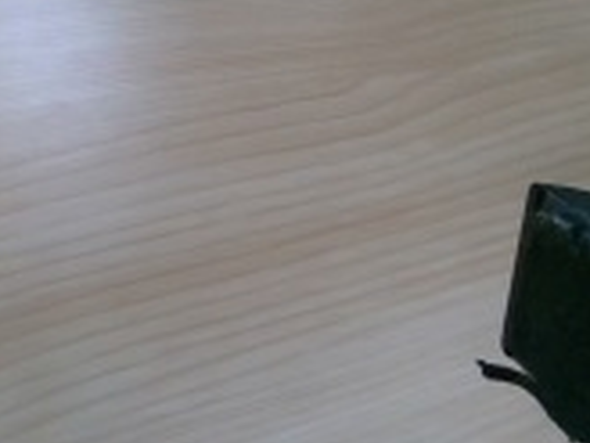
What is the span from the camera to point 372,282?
0.647ft

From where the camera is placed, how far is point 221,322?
17.8 centimetres

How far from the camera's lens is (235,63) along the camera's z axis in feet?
0.807

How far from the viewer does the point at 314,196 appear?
8.40 inches

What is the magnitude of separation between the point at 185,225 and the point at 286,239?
0.025 meters

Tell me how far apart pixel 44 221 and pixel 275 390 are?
0.225 ft

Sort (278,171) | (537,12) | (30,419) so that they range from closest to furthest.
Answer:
(30,419), (278,171), (537,12)

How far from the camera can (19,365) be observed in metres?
0.157

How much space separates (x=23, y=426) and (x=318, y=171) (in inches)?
4.26

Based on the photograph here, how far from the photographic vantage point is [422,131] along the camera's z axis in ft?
0.796

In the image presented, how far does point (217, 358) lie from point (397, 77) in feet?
0.412

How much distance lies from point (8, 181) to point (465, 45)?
0.165 metres

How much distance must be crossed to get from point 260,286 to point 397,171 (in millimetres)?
61

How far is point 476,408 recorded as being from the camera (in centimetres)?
18.0

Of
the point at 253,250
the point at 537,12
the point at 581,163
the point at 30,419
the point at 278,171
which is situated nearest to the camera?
the point at 30,419

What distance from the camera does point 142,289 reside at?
0.178m

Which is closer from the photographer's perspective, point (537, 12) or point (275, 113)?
point (275, 113)

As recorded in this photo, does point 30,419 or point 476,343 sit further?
point 476,343

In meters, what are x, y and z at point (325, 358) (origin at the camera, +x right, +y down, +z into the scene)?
(0.006, 0.030, 0.179)

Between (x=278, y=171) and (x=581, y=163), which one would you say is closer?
(x=278, y=171)

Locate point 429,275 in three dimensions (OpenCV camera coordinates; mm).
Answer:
(32, 13, 204)

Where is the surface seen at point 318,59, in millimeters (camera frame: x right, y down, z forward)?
(6, -52, 258)

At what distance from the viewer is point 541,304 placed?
9.9 centimetres
